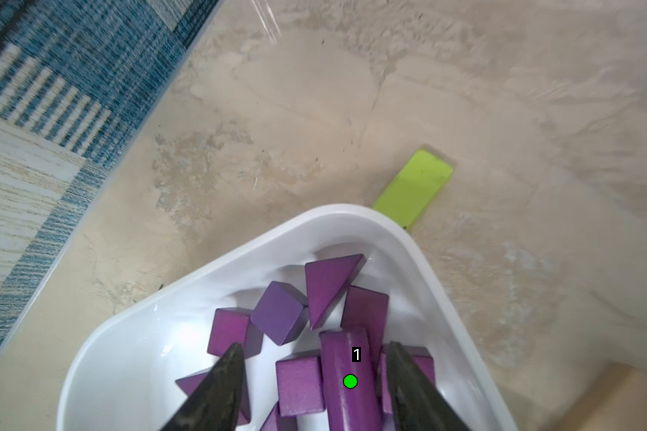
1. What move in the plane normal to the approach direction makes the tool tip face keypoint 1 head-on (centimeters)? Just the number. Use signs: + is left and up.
(-2.0, -6.1)
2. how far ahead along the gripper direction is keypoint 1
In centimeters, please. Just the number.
3.3
